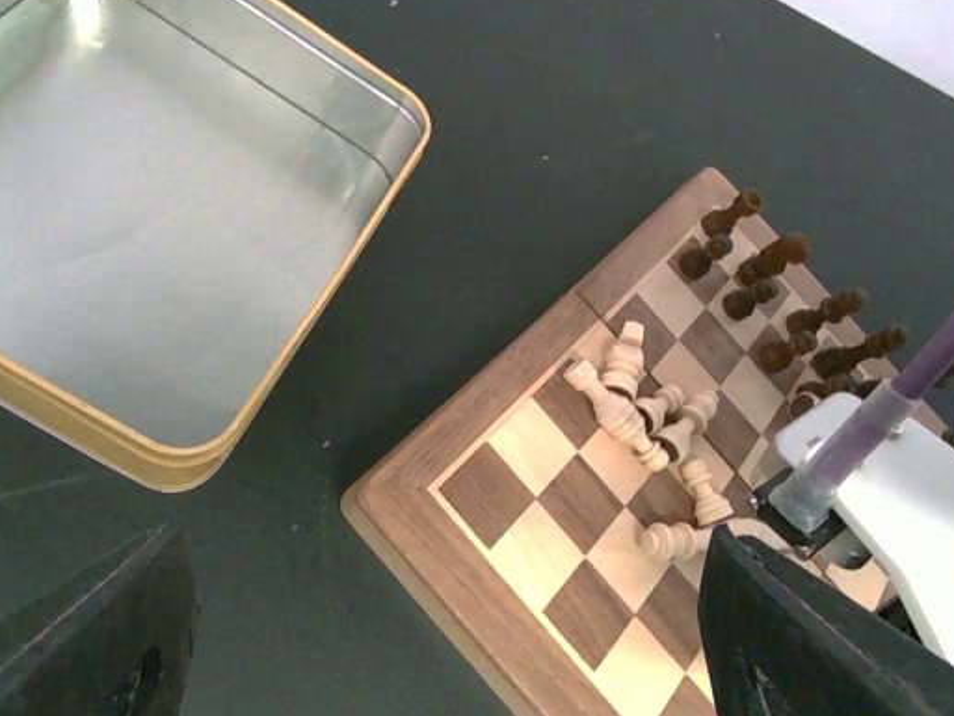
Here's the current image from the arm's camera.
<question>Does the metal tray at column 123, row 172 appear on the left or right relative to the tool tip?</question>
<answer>Looks like left.</answer>
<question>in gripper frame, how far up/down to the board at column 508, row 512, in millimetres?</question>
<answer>The gripper should go 121 millimetres down.</answer>
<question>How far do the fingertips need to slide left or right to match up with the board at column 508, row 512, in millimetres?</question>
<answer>I'd say 21 millimetres to the right.</answer>
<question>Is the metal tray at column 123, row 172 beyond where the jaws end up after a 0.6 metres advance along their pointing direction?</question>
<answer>no</answer>
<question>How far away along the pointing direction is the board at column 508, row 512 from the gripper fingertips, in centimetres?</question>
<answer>Approximately 15.5 centimetres.</answer>
